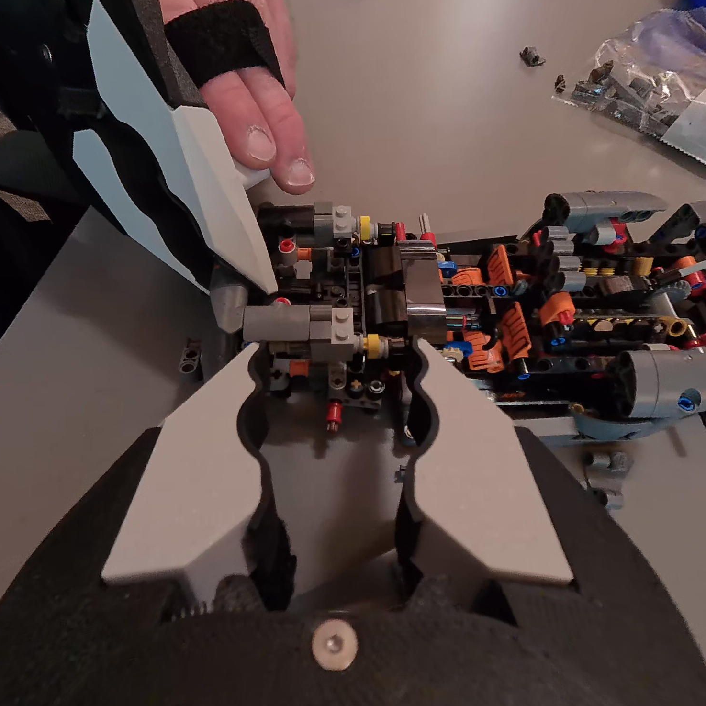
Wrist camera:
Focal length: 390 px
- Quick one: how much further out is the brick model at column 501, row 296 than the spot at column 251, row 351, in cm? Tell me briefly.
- The brick model at column 501, row 296 is 5.0 cm farther back.
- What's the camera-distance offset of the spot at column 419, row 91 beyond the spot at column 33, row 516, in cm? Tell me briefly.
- Approximately 16.8 cm.
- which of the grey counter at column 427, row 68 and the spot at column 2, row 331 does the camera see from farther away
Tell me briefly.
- The grey counter at column 427, row 68.
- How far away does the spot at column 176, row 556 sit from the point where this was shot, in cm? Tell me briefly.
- Approximately 6.0 cm.
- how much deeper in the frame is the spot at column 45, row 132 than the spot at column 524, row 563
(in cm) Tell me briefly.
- 10.6 cm, approximately.
